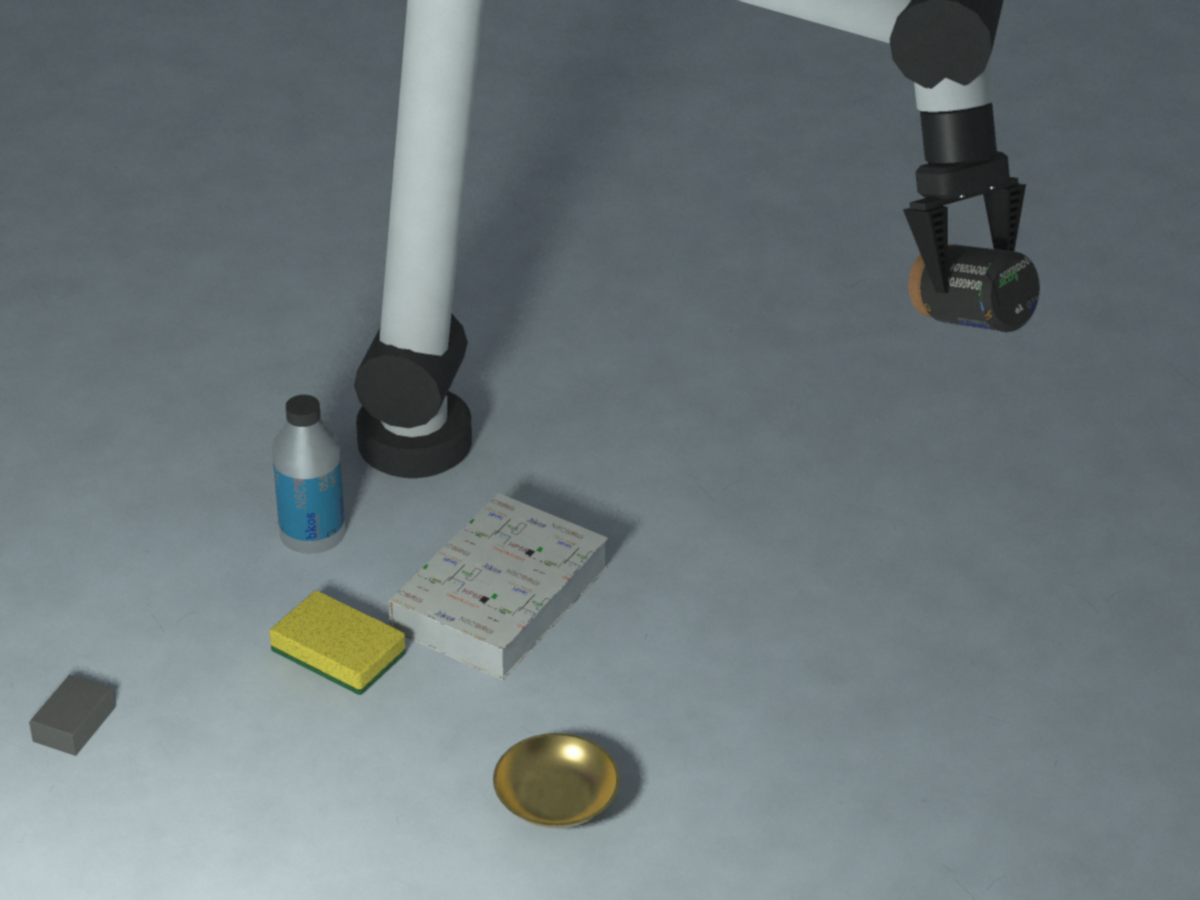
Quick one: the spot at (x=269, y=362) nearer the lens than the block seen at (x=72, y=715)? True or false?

false

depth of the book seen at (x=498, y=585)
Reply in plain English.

Relative to the camera, the book seen at (x=498, y=585) sits at a depth of 2.10 meters.

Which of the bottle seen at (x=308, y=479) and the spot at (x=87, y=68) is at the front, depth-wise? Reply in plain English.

Checking the bottle seen at (x=308, y=479) against the spot at (x=87, y=68), the one with less depth is the bottle seen at (x=308, y=479).

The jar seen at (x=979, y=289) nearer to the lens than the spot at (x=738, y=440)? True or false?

true

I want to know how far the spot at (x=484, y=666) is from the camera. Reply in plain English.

From the viewpoint of this photo, the spot at (x=484, y=666) is 2.07 meters away.

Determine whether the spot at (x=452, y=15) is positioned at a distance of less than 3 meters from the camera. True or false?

true

